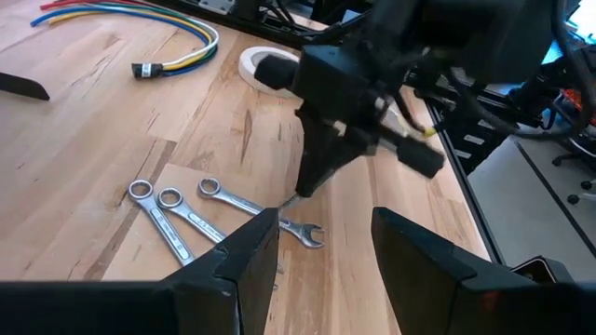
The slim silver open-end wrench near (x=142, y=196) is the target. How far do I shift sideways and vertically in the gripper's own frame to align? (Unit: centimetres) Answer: Left by 14.6 cm / down by 5.3 cm.
